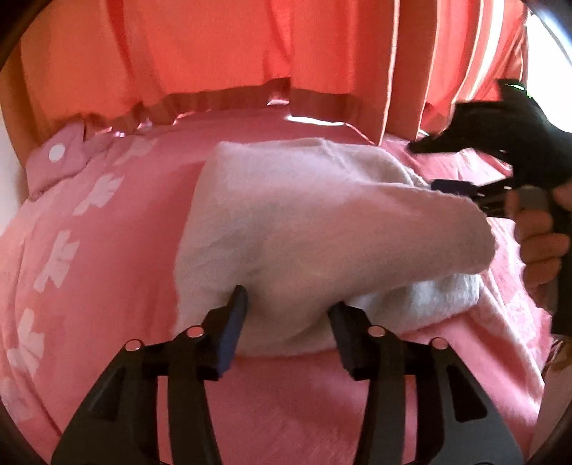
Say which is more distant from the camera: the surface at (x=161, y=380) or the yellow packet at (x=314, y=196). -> not found
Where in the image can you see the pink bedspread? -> (x=118, y=257)
